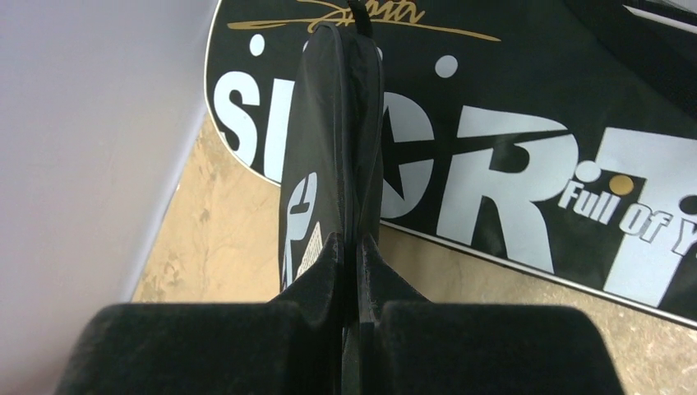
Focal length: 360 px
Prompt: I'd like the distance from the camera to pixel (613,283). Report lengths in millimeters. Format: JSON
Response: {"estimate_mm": 224}

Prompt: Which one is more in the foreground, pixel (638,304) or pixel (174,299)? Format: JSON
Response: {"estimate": "pixel (638,304)"}

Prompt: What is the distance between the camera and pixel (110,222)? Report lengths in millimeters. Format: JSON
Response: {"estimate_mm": 477}

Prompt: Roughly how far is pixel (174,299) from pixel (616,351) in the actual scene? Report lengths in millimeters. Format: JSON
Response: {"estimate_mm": 534}

